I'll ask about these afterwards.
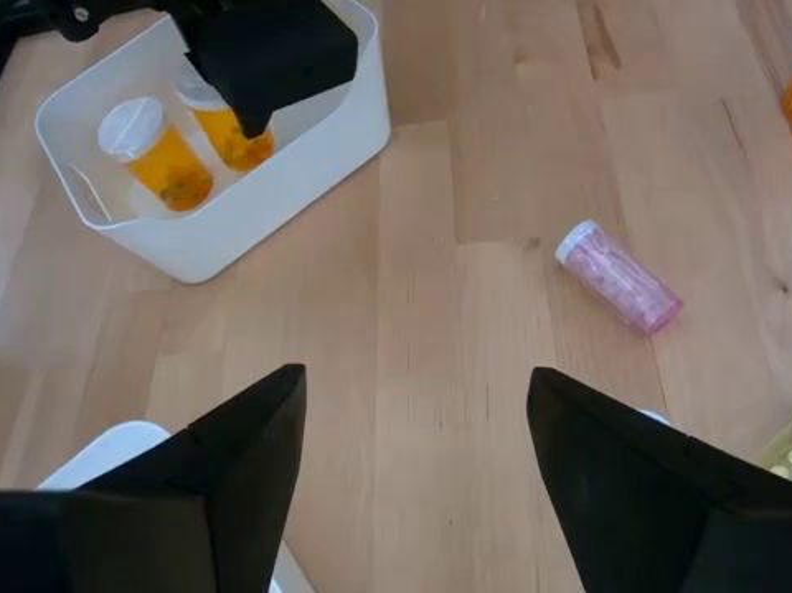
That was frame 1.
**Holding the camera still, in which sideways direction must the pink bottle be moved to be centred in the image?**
Left

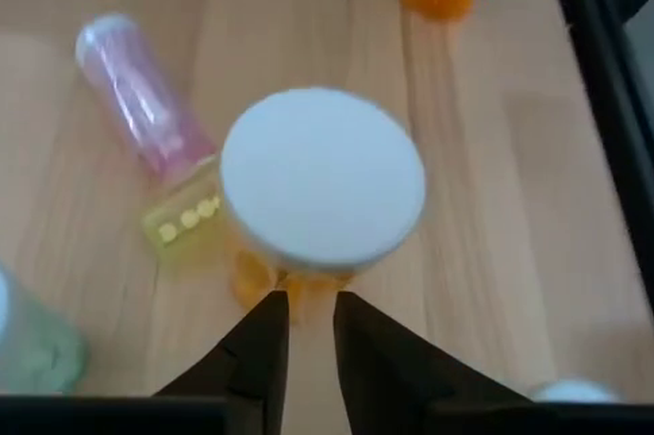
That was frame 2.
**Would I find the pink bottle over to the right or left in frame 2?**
Left

